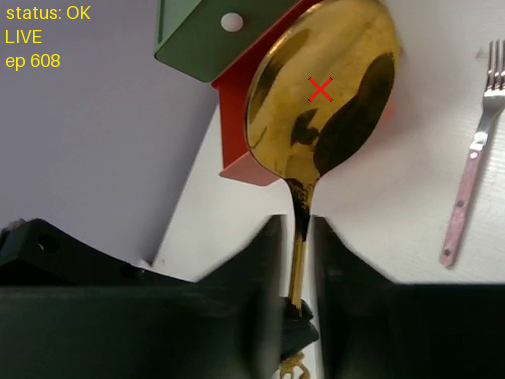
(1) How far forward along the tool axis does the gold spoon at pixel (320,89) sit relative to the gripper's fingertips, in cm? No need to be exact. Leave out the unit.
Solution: 2
